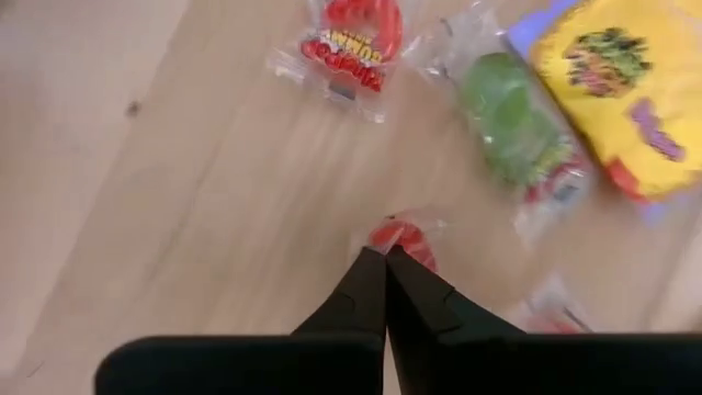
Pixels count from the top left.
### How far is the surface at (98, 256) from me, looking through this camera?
about 4.4 inches

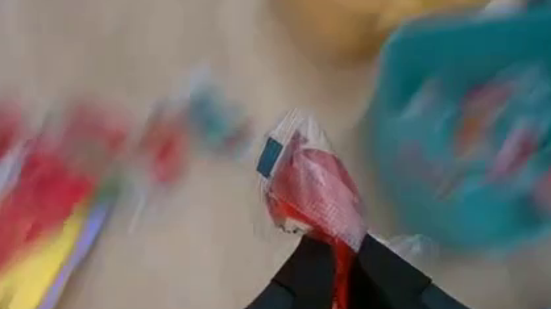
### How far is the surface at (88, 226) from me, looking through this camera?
about 10.0 inches

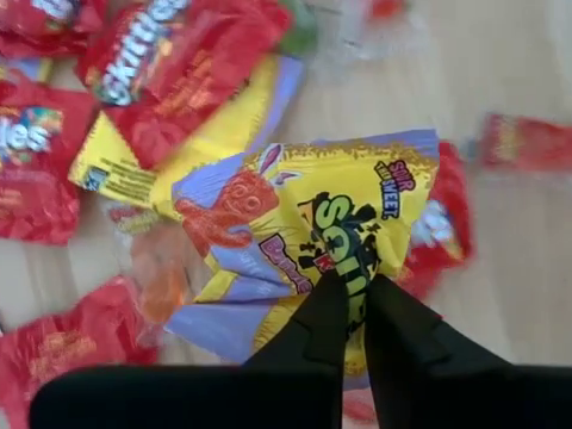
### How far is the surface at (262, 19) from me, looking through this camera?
about 6.1 inches

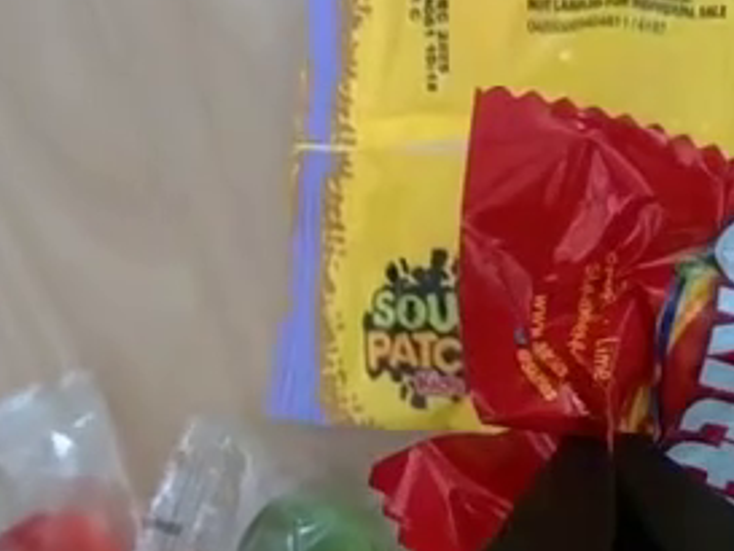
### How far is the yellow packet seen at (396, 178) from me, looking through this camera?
about 5.4 inches

